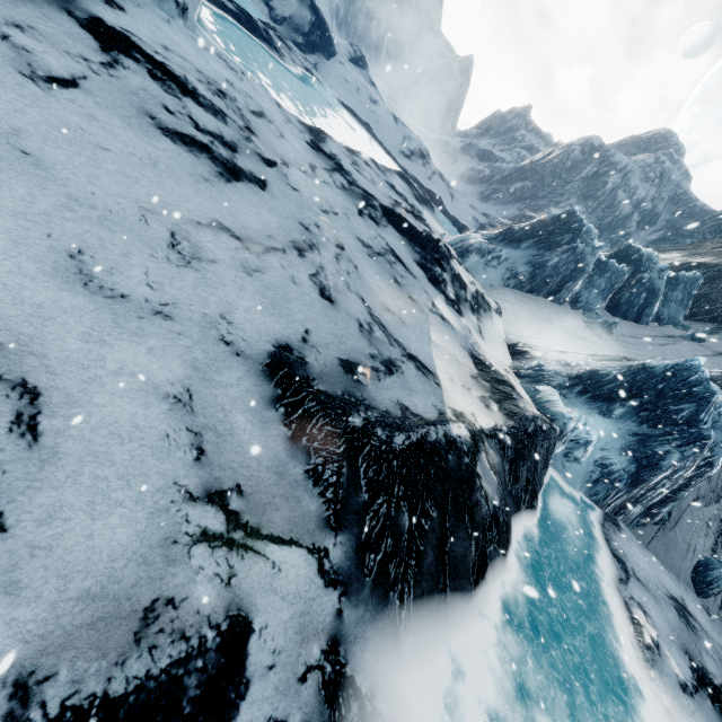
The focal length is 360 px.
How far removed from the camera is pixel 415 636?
489 cm

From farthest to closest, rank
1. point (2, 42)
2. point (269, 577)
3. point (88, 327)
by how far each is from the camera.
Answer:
point (2, 42) → point (88, 327) → point (269, 577)

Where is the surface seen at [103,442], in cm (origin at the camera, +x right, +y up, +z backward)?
(-247, -78, -345)

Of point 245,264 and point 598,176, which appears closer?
point 245,264

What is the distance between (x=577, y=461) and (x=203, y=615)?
14113 millimetres

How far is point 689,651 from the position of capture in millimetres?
10305

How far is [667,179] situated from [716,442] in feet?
240

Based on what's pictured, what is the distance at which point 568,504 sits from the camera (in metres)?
12.5

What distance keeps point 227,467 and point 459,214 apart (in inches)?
1849

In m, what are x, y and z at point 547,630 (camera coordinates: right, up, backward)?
(3.83, -5.52, -7.41)

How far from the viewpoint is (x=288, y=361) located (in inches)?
230

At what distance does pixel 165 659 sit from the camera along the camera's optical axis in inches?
109

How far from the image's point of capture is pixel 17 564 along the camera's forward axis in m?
2.55

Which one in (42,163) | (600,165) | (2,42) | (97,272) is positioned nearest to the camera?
(97,272)

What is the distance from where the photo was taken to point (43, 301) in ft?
12.8

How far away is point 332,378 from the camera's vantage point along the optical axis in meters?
6.09

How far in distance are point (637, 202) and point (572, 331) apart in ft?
183

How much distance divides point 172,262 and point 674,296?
36628 millimetres

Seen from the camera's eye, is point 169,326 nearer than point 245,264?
Yes

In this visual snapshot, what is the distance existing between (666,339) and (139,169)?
3336cm

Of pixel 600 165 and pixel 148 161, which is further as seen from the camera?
pixel 600 165

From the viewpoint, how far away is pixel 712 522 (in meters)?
15.7

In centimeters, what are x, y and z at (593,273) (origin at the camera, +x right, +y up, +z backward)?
(1698, 637, -2631)
